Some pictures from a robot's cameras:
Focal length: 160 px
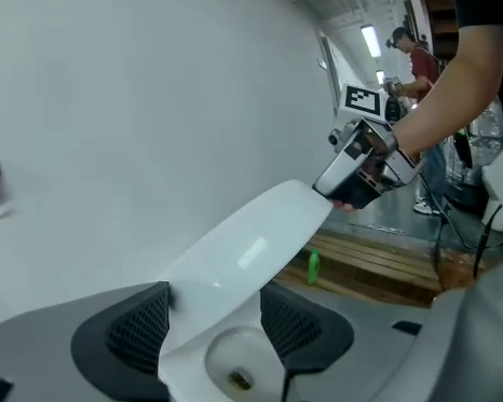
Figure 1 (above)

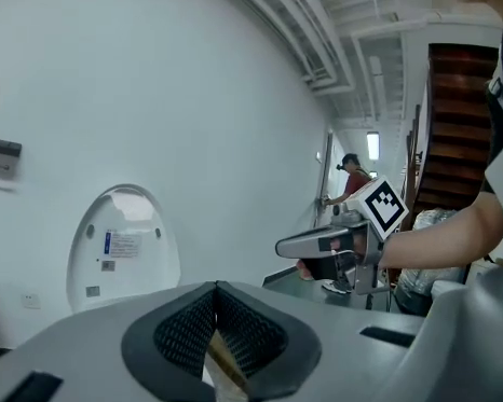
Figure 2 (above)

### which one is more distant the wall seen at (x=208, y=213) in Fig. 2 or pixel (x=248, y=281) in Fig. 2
Pixel (x=248, y=281) in Fig. 2

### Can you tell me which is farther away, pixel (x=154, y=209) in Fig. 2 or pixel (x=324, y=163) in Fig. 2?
Pixel (x=324, y=163) in Fig. 2

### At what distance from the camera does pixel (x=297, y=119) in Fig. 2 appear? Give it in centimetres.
152.0 cm

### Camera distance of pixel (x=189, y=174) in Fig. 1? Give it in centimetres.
60.6 cm

